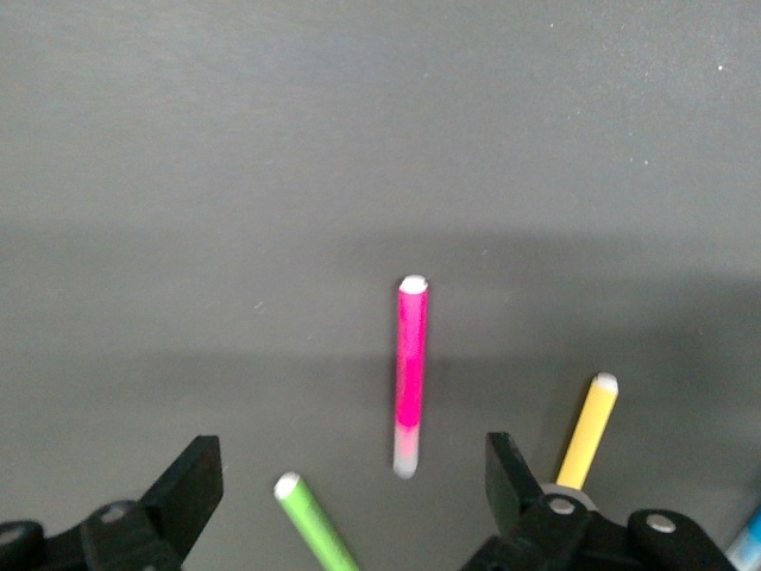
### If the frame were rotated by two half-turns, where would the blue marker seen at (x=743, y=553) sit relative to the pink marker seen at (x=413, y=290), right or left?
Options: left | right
right

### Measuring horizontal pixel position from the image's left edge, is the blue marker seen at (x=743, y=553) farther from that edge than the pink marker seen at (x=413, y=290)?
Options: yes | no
yes

